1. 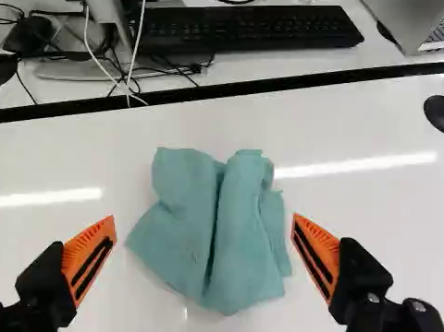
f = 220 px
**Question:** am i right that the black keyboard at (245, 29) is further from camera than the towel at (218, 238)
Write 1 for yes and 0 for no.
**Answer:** 1

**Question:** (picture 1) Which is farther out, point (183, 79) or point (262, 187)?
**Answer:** point (183, 79)

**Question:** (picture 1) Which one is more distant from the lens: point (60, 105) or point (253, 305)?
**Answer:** point (60, 105)

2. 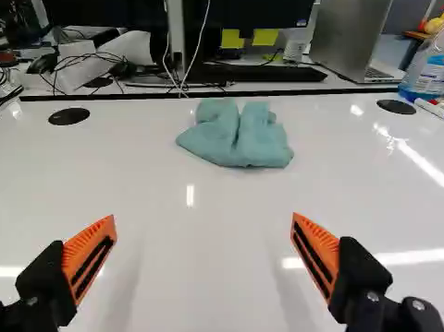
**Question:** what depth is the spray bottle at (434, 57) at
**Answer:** around 600 millimeters

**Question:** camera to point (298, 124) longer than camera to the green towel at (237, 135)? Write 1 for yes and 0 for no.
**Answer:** 1

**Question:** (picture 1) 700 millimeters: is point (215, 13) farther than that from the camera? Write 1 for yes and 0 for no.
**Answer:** 0

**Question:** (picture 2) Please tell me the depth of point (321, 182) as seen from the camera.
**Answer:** around 363 millimeters

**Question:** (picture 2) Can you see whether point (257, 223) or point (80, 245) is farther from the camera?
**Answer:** point (257, 223)

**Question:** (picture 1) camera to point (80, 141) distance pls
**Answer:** around 339 millimeters

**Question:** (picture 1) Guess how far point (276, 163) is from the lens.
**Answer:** around 360 millimeters

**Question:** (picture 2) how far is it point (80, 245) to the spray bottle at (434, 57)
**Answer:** around 849 millimeters

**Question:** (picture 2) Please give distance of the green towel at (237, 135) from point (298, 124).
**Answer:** around 172 millimeters

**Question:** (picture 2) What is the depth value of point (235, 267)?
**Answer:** around 238 millimeters

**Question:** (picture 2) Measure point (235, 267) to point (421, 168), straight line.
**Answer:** around 391 millimeters

